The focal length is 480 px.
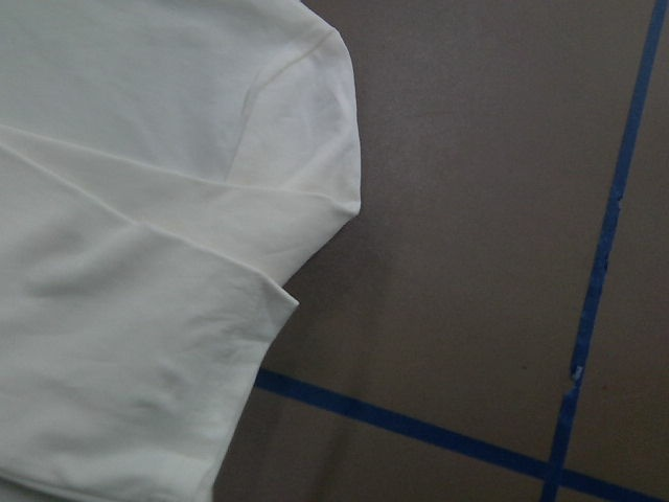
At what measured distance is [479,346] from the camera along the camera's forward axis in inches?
10.95

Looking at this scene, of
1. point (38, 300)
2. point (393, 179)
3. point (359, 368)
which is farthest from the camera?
point (393, 179)

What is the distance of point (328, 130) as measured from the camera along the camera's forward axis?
27.6cm

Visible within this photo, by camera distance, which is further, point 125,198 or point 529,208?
point 529,208

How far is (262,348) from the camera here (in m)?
0.238

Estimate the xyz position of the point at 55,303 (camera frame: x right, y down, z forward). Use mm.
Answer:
(-132, 26, 228)

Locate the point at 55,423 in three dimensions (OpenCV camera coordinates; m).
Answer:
(-0.125, 0.078, 0.215)

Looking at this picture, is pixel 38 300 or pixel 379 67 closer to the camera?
pixel 38 300

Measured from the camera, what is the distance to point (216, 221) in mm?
248

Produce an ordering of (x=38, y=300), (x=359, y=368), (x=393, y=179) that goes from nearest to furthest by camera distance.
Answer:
(x=38, y=300)
(x=359, y=368)
(x=393, y=179)

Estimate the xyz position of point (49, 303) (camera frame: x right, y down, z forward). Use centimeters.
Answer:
(-13.5, 2.6, 22.8)

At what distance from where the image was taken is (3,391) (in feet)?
0.709

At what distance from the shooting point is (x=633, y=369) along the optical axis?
299mm

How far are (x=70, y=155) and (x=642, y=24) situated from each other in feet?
1.252

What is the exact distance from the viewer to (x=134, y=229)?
242 mm

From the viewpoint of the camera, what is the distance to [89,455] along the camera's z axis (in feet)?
0.708

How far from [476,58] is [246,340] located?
0.732 ft

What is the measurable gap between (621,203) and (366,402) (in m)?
0.211

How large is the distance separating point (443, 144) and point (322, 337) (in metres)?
0.136

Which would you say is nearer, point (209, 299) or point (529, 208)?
point (209, 299)

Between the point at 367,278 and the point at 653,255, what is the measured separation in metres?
0.196

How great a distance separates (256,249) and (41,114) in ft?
0.417

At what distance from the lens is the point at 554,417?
0.925 feet
